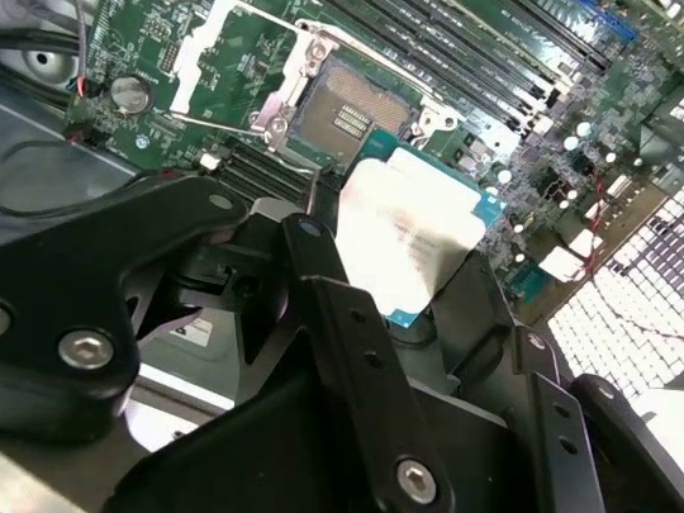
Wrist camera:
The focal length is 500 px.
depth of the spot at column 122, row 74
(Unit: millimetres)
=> approx. 276 millimetres
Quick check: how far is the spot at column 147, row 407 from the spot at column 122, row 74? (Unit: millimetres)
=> approx. 183 millimetres
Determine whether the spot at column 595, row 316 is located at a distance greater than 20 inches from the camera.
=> no
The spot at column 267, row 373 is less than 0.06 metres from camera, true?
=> no
